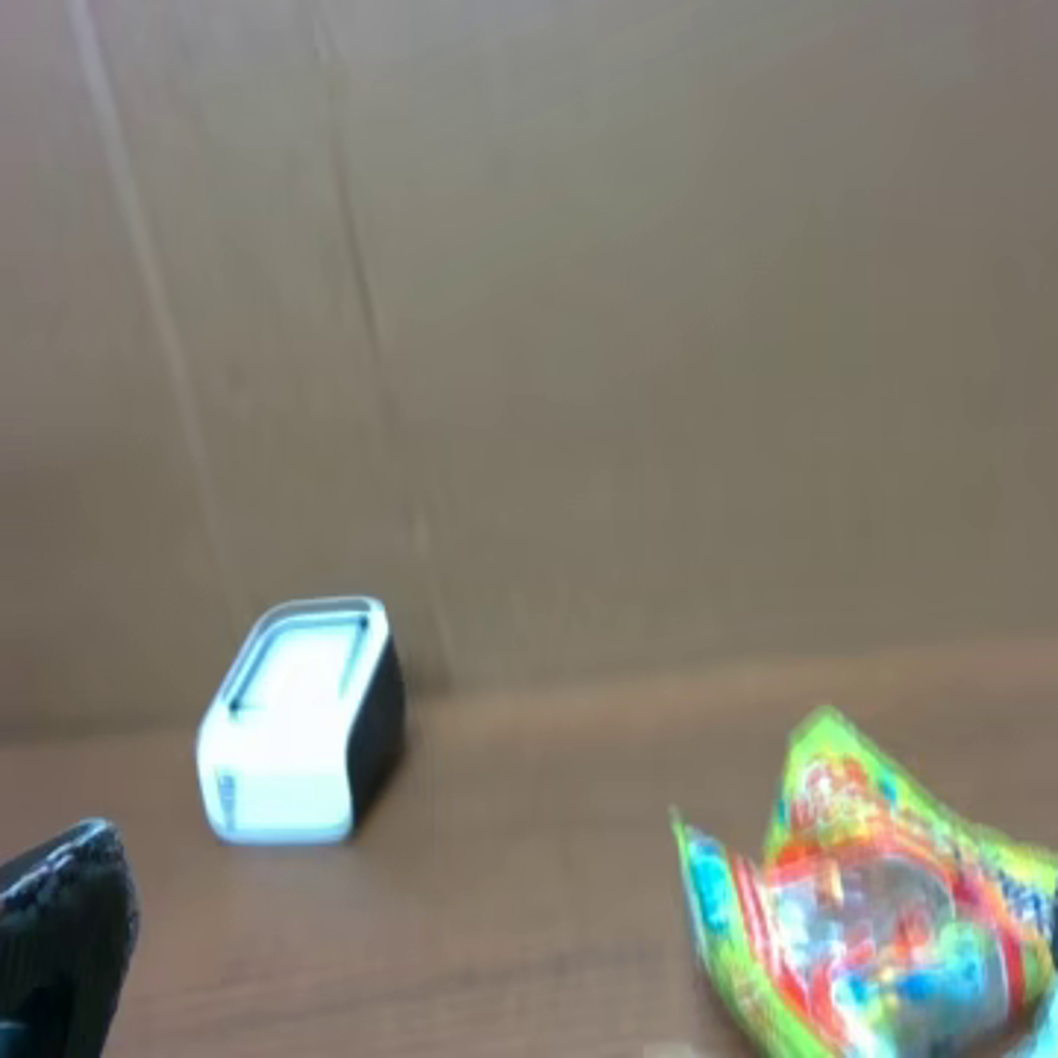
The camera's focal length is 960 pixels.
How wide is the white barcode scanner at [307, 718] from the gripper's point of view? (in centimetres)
11.4 centimetres.

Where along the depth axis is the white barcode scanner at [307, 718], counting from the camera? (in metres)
0.521 metres.

